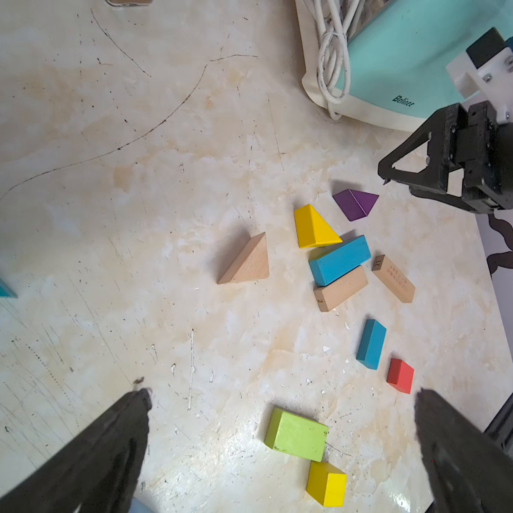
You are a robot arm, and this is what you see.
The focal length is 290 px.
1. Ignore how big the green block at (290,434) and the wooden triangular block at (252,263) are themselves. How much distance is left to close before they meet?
around 11.5 centimeters
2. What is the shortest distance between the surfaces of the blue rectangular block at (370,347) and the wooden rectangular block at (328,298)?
around 4.1 centimeters
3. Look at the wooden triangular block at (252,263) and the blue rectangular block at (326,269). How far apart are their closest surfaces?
around 7.3 centimeters
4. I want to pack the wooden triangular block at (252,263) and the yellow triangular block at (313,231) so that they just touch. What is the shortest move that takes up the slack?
around 6.0 centimeters
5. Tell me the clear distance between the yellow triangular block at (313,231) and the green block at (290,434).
around 15.0 centimeters
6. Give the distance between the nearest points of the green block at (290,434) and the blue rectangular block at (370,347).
around 8.4 centimeters
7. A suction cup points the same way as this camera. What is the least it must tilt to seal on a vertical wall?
around 59°
